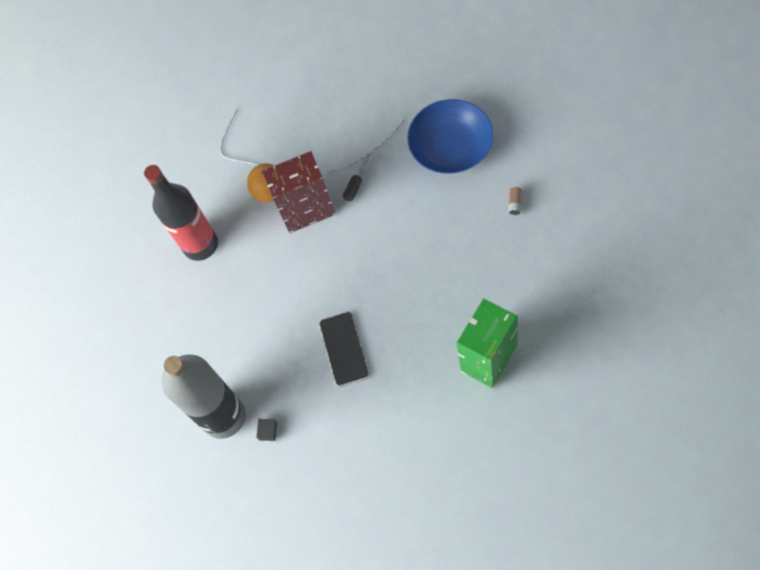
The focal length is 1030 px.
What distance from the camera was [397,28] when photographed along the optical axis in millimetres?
2235

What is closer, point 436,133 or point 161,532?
point 161,532

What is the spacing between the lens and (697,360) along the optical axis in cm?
187.4

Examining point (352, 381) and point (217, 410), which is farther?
point (352, 381)

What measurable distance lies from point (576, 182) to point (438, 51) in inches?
16.74

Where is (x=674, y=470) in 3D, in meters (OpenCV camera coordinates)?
(0.514, 0.325, 1.804)

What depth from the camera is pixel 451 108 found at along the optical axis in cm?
211.0

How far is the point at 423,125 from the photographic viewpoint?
210.9 cm

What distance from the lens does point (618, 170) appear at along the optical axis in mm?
2040

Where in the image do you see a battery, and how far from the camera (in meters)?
(515, 201), 2.012 meters

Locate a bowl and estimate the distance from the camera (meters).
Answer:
(450,136), 2.111 meters

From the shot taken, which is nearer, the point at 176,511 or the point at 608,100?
the point at 176,511

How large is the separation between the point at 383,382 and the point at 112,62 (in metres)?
0.975

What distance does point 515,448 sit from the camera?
1.852 metres

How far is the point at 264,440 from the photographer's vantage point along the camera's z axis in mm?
1911

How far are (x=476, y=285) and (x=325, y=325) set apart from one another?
0.981ft

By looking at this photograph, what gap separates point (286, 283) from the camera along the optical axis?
6.667ft

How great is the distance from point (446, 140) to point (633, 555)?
0.885 m

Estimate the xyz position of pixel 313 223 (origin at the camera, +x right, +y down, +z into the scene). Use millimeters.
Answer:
(-134, -123, 2073)
